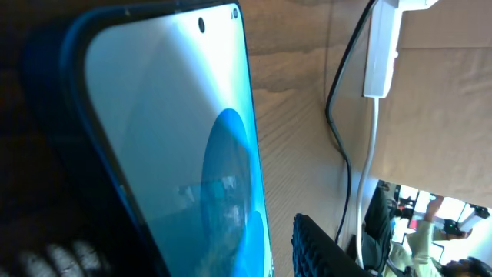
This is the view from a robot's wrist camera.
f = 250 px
**Question:** How far left or right should I steer the arm to line up with the phone at [156, 92]?
**Answer:** Left by 21mm

**Question:** In the picture from the camera on the wrist, what's the up/down difference between the phone at [156, 92] and the gripper's direction line?
**Answer:** Up by 56mm

